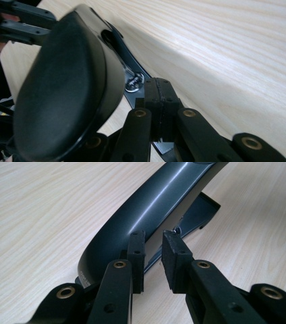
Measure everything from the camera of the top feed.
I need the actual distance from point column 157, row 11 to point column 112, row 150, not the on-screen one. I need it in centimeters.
Point column 112, row 150 lies at a distance from point column 157, row 11 of about 21.2 centimeters.
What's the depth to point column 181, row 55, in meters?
From the viewpoint of this photo, point column 181, row 55 is 0.183 meters away.
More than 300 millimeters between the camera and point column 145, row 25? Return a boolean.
false
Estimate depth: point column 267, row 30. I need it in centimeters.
Along the camera's viewing axis, point column 267, row 30 is 15.3 centimeters out.
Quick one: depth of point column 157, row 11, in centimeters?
In camera coordinates, point column 157, row 11 has a depth of 22.1 centimeters.
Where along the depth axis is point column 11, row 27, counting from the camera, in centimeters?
Point column 11, row 27 has a depth from the camera of 13.3 centimeters.
